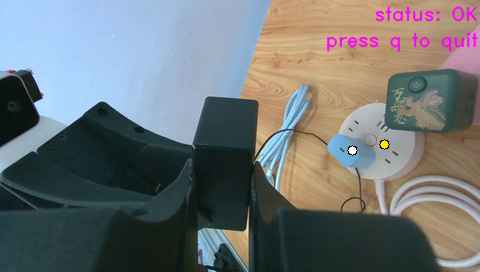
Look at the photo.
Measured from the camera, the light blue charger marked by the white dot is 28.9 cm away.
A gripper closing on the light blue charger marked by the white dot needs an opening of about 5.7 cm.
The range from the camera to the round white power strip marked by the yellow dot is 30.2 cm.
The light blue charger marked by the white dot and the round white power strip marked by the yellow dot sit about 4.8 cm from each other.
